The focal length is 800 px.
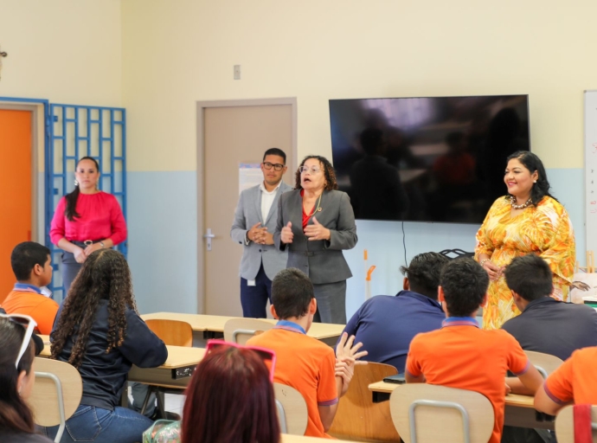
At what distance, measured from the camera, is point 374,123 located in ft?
20.6

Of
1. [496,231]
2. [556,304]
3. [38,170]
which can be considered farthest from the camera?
[38,170]

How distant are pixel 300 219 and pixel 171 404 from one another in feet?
5.27

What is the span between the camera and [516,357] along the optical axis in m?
2.85

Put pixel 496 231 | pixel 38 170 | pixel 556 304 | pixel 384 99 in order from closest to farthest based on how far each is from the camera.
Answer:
pixel 556 304, pixel 496 231, pixel 384 99, pixel 38 170

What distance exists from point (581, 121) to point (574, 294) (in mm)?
1234

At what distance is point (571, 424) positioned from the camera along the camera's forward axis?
8.15 ft

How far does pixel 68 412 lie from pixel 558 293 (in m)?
2.70

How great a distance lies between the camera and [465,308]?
117 inches

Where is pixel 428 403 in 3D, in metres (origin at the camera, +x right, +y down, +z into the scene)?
(0.46, 0.64, 2.82)

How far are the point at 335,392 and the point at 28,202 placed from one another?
524cm

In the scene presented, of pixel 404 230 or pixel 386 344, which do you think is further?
pixel 404 230

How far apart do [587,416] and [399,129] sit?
13.0ft

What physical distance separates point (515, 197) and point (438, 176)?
4.89ft

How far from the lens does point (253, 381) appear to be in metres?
1.53

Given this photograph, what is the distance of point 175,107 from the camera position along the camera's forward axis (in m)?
7.70

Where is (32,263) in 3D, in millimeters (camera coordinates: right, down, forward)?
(-1442, 227, 4320)

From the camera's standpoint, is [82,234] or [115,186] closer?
[82,234]

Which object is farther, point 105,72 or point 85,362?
point 105,72

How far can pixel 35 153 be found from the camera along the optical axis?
7371 millimetres

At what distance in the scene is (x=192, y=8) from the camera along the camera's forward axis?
753 cm

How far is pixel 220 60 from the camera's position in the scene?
740cm

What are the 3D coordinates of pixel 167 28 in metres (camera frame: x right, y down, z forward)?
(-1.27, -1.86, 7.70)
